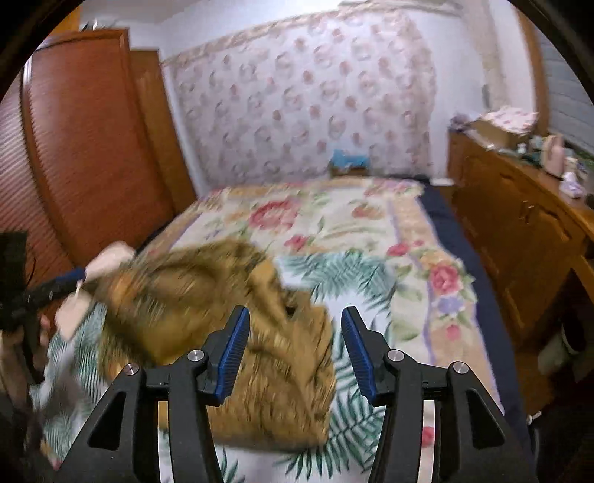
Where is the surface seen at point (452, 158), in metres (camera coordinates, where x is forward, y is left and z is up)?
(1.406, -1.233, 0.752)

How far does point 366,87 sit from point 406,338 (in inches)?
68.23

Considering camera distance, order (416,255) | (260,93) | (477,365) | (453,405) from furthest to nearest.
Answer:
(260,93) → (416,255) → (477,365) → (453,405)

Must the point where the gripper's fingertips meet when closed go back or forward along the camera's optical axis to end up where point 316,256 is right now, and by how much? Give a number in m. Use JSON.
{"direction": "forward", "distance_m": 0.265}

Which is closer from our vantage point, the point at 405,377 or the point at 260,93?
the point at 405,377

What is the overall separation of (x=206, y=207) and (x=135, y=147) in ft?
1.901

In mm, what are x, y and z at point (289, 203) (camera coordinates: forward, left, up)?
(1183, 31, 260)

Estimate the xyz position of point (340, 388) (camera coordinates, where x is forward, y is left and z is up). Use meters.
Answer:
(0.215, -0.047, -0.144)

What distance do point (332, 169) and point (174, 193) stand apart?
1.188 metres

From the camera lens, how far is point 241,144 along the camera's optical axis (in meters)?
1.863

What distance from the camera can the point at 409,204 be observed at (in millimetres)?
1018

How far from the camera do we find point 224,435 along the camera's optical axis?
17.6 centimetres

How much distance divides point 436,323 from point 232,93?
2.082 metres

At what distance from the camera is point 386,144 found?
161.1 cm

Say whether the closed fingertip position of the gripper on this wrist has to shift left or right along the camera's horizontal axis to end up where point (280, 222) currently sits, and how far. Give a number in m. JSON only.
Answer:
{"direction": "left", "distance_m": 0.069}

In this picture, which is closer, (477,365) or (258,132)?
(477,365)

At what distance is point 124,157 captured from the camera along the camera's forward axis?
902mm

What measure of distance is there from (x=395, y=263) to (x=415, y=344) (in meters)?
0.308

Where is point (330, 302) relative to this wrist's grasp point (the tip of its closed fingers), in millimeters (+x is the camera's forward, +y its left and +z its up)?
(180, -46, -29)

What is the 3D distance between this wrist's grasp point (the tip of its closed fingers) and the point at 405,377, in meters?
0.074

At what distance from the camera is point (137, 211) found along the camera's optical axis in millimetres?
1052

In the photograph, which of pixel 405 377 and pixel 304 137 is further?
pixel 304 137

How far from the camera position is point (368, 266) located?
35.7cm

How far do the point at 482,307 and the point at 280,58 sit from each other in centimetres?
200.0

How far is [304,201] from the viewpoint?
1183 millimetres

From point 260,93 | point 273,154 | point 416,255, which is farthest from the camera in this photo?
point 273,154

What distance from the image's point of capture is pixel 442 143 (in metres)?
1.463
